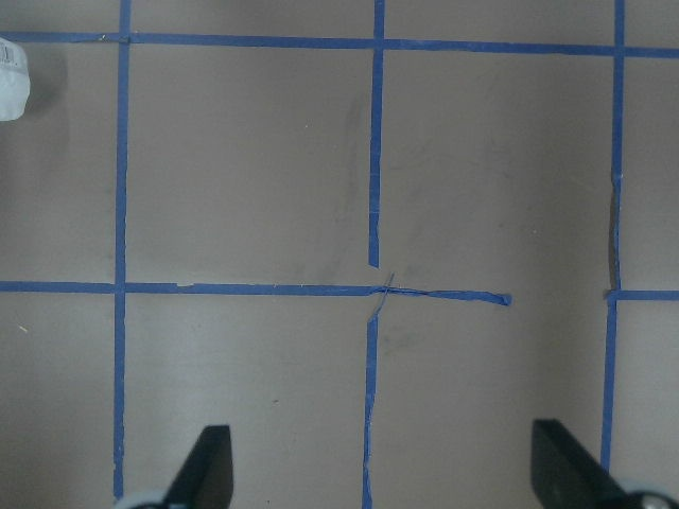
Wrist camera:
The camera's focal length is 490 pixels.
The spot at pixel (94, 44) — depth? Round it. Say it as you would aloud.
=> eighteen inches
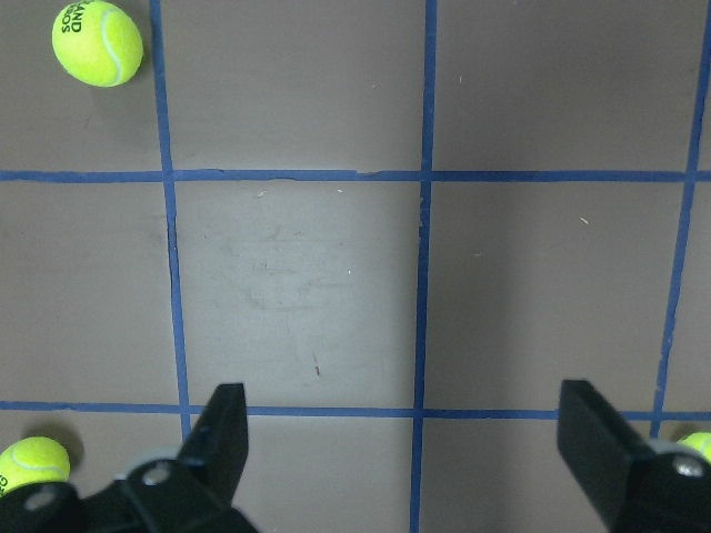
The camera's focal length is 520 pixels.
The spot at pixel (8, 429) — depth? Round it. Say it as you would aloud.
=> twenty-two inches
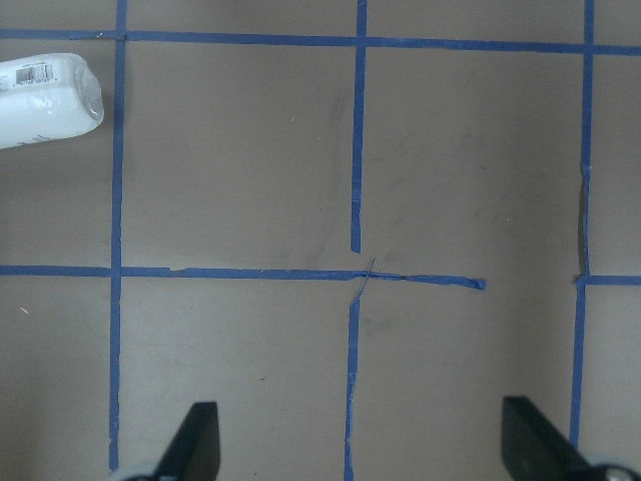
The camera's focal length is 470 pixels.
The spot at pixel (75, 124) — depth? Round it. Say it as you would aloud.
=> sixteen inches
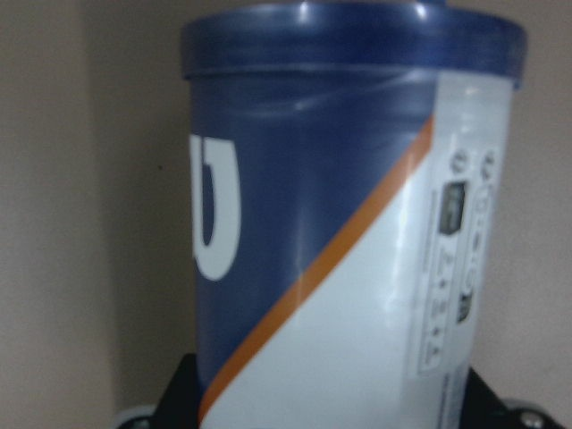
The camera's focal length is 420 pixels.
The spot at pixel (482, 105) — depth? Round it. Say it as you would aloud.
=> three inches
